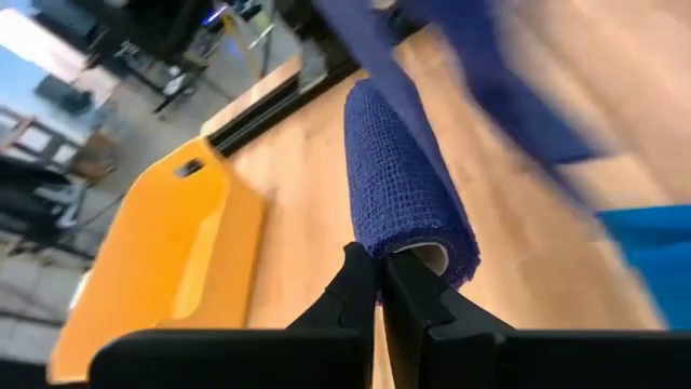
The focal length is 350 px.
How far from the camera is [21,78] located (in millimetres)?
3587

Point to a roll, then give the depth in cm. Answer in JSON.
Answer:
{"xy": [402, 184], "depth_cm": 10.5}

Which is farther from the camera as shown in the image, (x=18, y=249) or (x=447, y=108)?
(x=18, y=249)

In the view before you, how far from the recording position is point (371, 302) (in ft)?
0.221

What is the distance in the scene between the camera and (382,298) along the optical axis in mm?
92

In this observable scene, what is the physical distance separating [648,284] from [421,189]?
0.677 ft

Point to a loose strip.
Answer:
[507, 98]

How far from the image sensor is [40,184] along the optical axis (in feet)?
8.711

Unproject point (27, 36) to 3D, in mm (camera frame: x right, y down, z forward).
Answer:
(-3271, -1646, 3536)

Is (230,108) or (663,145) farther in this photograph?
(230,108)

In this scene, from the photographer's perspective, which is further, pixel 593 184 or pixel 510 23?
pixel 510 23

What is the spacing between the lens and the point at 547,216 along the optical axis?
0.270m

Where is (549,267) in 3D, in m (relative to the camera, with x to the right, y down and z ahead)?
(0.146, 0.051, 0.253)

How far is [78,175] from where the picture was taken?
372.9 centimetres

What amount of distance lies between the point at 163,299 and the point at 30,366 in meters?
1.416

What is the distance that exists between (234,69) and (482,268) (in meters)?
3.442

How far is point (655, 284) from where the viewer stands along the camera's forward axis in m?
0.212

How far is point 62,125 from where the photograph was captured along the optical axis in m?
3.759

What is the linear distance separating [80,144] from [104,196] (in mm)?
688
